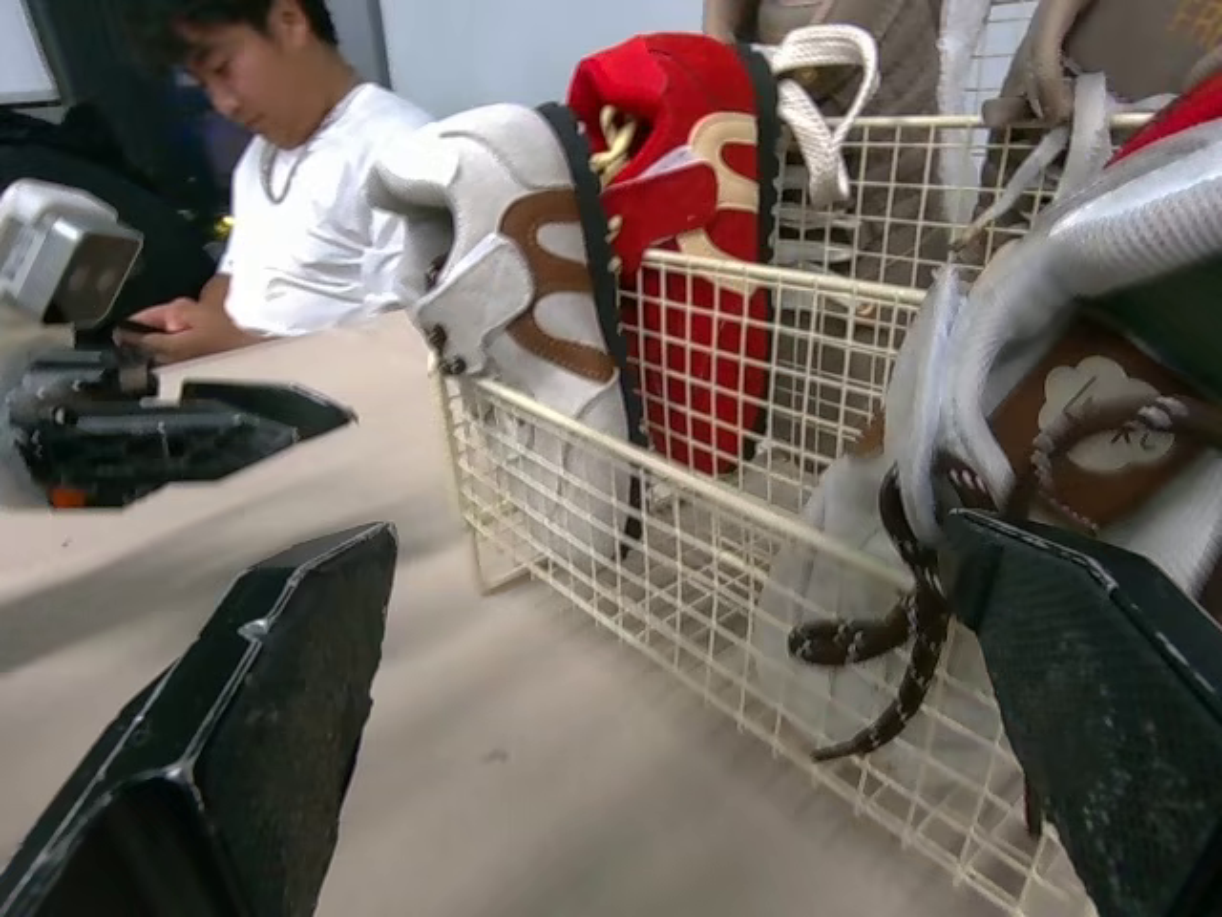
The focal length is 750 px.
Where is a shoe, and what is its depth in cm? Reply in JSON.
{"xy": [680, 113], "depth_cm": 23.9}
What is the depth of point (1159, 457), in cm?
11.1
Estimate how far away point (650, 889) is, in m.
0.20
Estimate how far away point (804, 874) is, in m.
0.20
